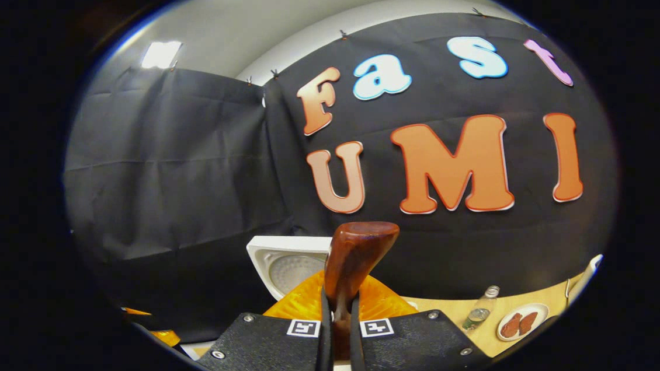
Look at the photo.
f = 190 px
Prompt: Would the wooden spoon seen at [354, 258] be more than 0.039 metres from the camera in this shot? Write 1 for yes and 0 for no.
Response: 1

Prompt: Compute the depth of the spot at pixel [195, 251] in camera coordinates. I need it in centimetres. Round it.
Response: 62 centimetres

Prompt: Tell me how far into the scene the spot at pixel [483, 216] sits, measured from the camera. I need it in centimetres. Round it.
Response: 39 centimetres

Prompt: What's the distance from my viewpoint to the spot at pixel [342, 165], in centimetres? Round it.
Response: 70 centimetres

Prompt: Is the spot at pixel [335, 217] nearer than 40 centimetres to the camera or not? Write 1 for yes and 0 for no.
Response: 0

